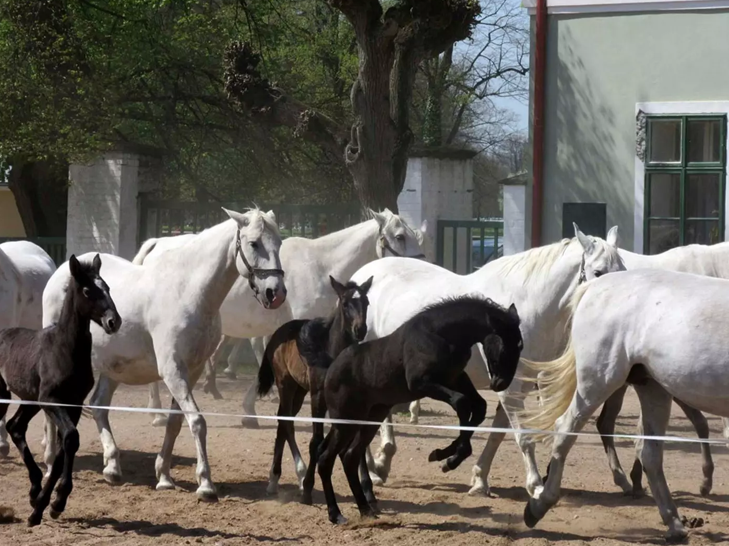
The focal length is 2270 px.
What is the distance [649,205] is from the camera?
28158 millimetres

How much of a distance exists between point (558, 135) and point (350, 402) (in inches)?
627

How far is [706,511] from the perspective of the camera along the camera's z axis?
14243 mm

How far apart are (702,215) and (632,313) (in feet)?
50.7

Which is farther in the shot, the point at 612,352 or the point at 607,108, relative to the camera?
the point at 607,108

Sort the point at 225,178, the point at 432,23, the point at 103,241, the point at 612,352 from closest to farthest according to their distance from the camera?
1. the point at 612,352
2. the point at 432,23
3. the point at 103,241
4. the point at 225,178

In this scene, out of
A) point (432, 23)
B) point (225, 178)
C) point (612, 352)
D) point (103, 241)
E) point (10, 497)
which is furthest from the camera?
point (225, 178)

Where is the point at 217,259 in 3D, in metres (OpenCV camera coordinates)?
(-1.01, -0.09, 15.66)

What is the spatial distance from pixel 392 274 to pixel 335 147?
473 inches

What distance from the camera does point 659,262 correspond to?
63.5 feet

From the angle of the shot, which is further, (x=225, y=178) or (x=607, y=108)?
(x=225, y=178)

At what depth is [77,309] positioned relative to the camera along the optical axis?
13361 millimetres

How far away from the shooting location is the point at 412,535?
12817 mm

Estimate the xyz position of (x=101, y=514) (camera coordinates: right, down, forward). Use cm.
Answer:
(-162, 149, 1403)

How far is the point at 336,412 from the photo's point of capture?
13.3m

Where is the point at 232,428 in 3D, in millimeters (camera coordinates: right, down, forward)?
(-1228, 1457, 21217)

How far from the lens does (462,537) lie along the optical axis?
41.8 ft

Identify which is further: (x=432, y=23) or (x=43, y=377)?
(x=432, y=23)

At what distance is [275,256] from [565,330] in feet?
6.60

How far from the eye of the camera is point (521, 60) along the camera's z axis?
70.0 m

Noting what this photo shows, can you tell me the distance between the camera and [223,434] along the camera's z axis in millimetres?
20498

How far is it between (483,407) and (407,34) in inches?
563

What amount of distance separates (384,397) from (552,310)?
2.28 m
